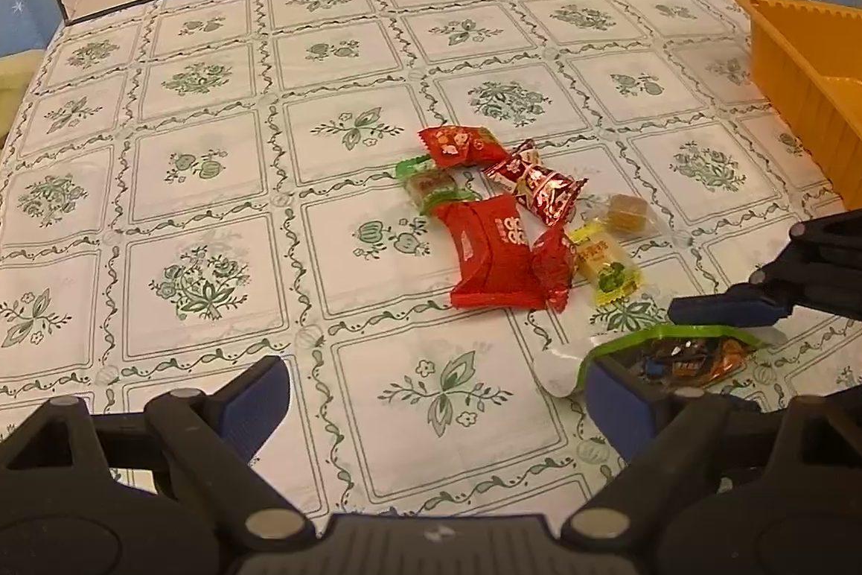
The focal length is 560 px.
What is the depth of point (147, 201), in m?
0.297
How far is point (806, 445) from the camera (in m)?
0.073
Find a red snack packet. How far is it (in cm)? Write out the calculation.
Location: (487, 234)
Opposite edges: (476, 201), (498, 305)
Apparent size = sqrt((498 - 476)^2 + (305 - 201)^2) = 106 px
Physical size: about 5.2 cm
Depth = focal length * physical size / apparent size = 560 * 5.2 / 106 = 27.5 cm
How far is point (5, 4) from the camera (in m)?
0.771
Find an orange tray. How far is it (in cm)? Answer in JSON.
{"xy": [831, 66], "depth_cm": 40.3}
